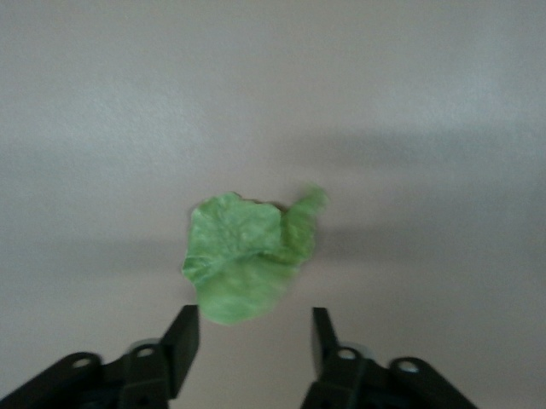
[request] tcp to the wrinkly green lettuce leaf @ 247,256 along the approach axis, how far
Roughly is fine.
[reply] 0.14 meters.
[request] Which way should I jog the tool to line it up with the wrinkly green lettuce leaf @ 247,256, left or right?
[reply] Left.
